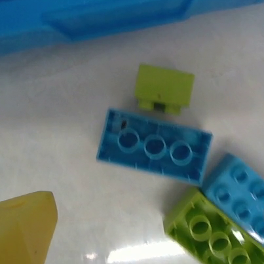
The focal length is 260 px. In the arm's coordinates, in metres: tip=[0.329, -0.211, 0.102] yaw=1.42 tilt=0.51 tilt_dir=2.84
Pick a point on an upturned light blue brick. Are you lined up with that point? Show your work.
Upturned light blue brick: at (154, 146)
Spot straight below the gripper: (151, 172)
Gap right in the image ≈ 0.003 m
Gap up in the image ≈ 0.015 m
Image right, in the arm's axes = (cos(yaw), sin(yaw)) = (cos(1.42), sin(1.42)) = (0.150, 0.989)
Image up, in the arm's axes = (-sin(yaw), cos(yaw)) = (-0.989, 0.150)
Move = gap right · image right + gap up · image up = 0.003 · (0.150, 0.989) + 0.015 · (-0.989, 0.150) = (-0.014, 0.005) m
Goal = tip + move = (0.329, -0.211) + (-0.014, 0.005) = (0.315, -0.206) m
Length of the move = √((-0.014)² + 0.005²) = 0.015 m
Lined up (within 0.02 m)? 0.015 < 0.02, so yes
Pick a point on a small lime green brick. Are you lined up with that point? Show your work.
Small lime green brick: at (164, 88)
Spot straight below the gripper: (151, 172)
Gap right in the image ≈ 0.007 m
Gap up in the image ≈ 0.048 m
Image right, in the arm's axes = (cos(yaw), sin(yaw)) = (cos(1.42), sin(1.42)) = (0.150, 0.989)
Image up, in the arm's axes = (-sin(yaw), cos(yaw)) = (-0.989, 0.150)
Move = gap right · image right + gap up · image up = 0.007 · (0.150, 0.989) + 0.048 · (-0.989, 0.150) = (-0.046, 0.014) m
Goal = tip + move = (0.329, -0.211) + (-0.046, 0.014) = (0.283, -0.197) m
Length of the move = √((-0.046)² + 0.014²) = 0.048 m
Lined up (within 0.02 m)? 0.048 ≥ 0.02, so no
